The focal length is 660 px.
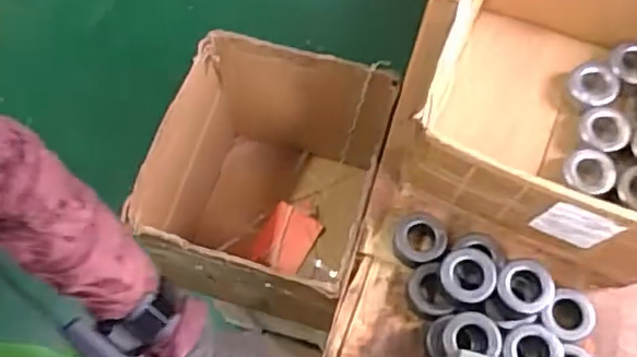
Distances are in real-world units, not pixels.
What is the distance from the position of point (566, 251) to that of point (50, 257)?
1.834 ft

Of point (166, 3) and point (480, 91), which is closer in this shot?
point (480, 91)

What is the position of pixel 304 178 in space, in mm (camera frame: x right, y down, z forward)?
(-25, 0, 1161)

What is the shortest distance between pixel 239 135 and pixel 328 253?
278 millimetres

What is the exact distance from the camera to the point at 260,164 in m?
1.183

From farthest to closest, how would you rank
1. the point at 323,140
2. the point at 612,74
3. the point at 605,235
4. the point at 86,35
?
the point at 86,35 → the point at 323,140 → the point at 612,74 → the point at 605,235

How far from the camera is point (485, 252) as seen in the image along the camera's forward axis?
73.5 cm

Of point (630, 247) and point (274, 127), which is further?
point (274, 127)

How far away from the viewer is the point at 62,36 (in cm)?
185.9

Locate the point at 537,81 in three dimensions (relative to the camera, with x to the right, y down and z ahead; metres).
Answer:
(0.293, -0.130, 0.883)

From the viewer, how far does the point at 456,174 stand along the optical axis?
2.299 ft

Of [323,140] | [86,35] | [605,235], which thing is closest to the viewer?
[605,235]

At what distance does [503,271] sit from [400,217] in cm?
15.1

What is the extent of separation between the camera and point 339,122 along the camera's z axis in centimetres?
107.9

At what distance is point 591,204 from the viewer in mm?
644

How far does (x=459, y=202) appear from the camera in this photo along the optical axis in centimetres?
76.5

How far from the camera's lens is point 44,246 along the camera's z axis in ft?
1.535

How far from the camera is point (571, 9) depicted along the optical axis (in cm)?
85.3

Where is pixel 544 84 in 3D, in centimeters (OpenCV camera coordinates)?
(30.3, -12.6, 88.0)

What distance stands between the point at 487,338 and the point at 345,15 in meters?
1.479

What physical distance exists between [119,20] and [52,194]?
161.5 cm

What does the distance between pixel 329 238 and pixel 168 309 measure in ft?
1.981

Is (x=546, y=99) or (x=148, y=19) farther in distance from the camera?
(x=148, y=19)
